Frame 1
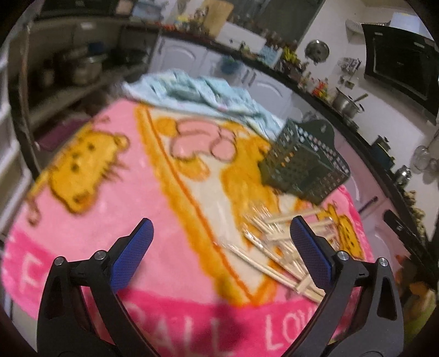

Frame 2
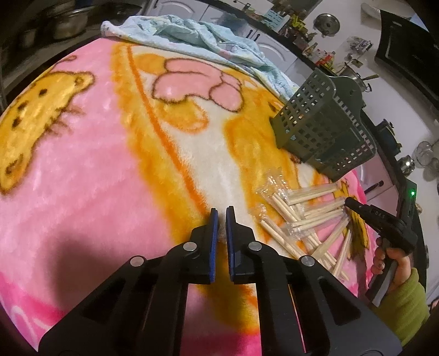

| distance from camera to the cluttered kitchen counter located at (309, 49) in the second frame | 1235 millimetres. |
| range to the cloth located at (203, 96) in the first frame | 436 millimetres. |
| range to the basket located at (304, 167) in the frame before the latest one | 285 millimetres. |
